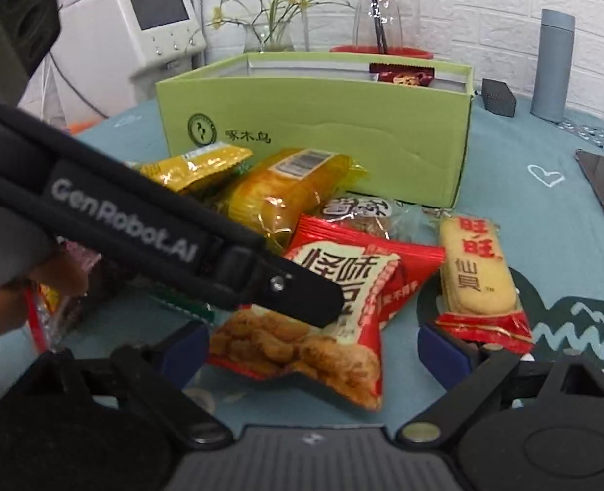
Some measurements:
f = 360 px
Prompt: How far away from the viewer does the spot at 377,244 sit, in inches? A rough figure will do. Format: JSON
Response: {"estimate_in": 7}

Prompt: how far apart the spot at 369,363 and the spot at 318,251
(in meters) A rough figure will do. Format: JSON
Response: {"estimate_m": 0.07}

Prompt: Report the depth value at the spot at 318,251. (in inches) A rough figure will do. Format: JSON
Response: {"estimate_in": 7}

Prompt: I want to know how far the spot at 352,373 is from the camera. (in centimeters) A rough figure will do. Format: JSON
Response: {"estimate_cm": 13}

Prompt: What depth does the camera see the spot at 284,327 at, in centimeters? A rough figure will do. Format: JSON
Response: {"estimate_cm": 15}

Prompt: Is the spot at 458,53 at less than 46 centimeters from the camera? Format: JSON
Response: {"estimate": false}

